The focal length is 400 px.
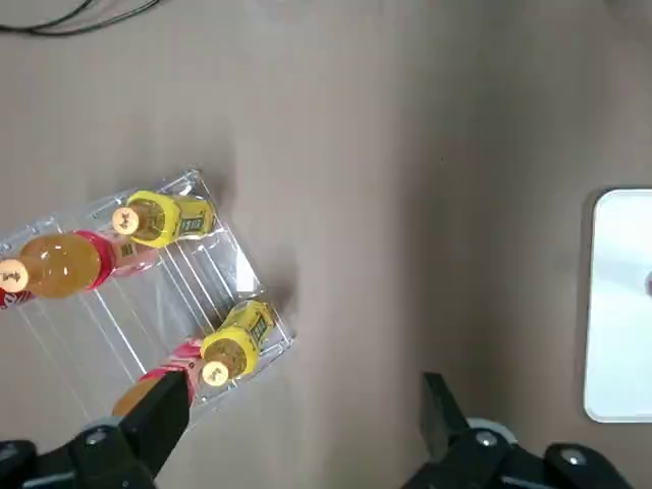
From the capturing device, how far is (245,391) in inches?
25.56

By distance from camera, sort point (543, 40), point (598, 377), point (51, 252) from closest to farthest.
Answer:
point (51, 252)
point (543, 40)
point (598, 377)

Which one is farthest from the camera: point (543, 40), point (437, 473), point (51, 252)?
point (543, 40)

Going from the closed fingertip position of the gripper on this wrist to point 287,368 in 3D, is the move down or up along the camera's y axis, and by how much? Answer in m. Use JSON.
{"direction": "down", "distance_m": 0.142}

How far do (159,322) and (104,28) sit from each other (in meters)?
0.460

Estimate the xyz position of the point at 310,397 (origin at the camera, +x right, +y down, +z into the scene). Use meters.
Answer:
(-0.029, 0.243, 0.649)

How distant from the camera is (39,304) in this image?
63.7 cm

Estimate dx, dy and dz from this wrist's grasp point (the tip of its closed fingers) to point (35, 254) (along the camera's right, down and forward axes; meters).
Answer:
(-0.255, -0.047, 0.196)

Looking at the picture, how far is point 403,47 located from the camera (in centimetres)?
59.0

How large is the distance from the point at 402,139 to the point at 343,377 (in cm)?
39.0

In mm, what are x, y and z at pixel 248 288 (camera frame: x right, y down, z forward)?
(-127, 62, 632)

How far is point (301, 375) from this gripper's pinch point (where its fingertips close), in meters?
0.514

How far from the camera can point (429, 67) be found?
23.32 inches

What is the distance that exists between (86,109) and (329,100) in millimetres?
377

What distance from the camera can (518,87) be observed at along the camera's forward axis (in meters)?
0.593

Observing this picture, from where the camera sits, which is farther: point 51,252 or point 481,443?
point 51,252

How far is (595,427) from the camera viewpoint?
2.119 ft

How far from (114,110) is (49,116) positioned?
0.103 meters

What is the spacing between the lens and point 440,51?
590mm

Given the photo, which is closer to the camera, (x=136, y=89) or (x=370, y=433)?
(x=136, y=89)

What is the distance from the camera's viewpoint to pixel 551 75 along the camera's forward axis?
59.1 cm

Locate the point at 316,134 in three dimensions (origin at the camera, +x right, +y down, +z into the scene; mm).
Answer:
(-17, -176, 605)

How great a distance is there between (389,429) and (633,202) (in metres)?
0.526

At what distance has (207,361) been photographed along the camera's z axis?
0.435 m

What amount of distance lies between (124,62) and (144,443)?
650 mm

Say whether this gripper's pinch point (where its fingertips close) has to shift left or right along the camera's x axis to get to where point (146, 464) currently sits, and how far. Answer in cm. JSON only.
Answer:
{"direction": "left", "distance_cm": 4.2}

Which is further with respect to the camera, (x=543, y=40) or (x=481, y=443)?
(x=543, y=40)
